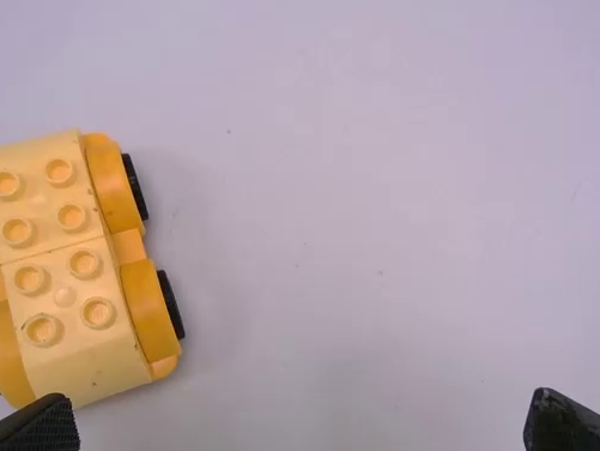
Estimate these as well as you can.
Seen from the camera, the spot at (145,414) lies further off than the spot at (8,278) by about 32 millimetres.
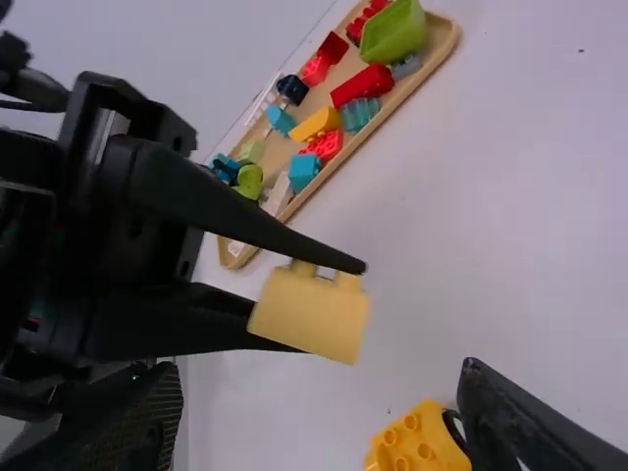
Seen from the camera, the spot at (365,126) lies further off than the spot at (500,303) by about 165 millimetres.
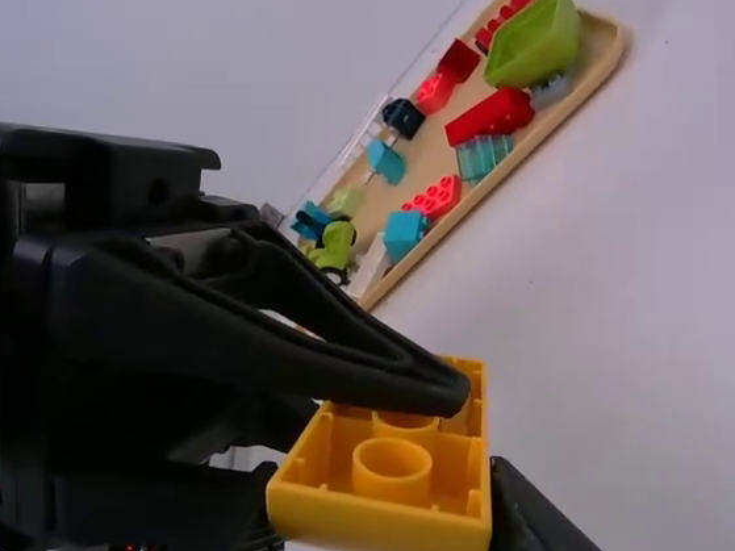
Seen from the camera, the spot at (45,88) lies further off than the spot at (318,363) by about 598 millimetres.
